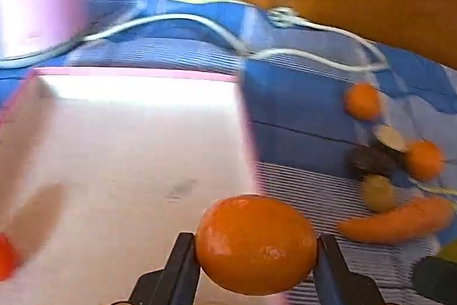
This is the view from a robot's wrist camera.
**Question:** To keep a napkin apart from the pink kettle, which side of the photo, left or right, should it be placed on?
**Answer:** right

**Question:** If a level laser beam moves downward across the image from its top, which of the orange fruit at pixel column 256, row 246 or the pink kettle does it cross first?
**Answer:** the pink kettle

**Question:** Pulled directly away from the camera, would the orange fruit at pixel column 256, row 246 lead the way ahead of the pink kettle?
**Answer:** no

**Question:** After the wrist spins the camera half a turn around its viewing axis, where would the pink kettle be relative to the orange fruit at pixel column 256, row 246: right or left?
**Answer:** right

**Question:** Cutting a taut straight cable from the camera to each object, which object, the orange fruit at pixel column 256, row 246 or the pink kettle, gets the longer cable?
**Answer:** the pink kettle

